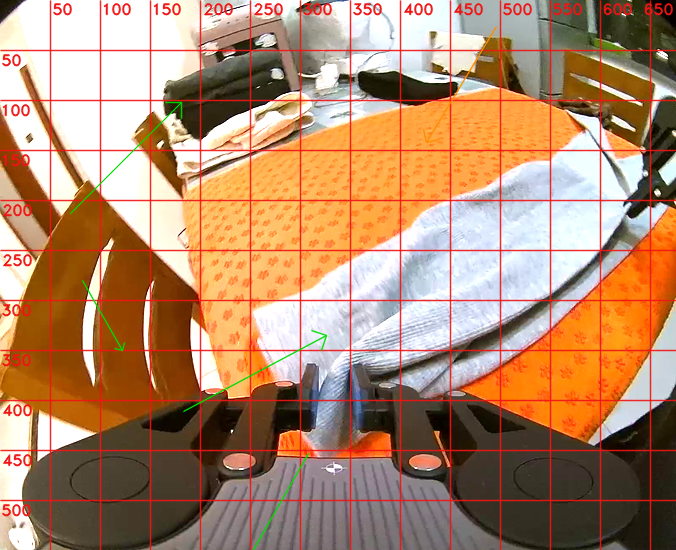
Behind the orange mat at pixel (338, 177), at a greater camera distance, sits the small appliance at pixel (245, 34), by 11 inches.
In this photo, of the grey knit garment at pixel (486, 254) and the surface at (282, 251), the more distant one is the surface at (282, 251).
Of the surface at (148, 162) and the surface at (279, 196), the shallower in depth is the surface at (279, 196).
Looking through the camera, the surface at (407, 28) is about 41 inches away.
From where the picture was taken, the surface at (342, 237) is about 13 inches away.
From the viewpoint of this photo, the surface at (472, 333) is 7 inches away.
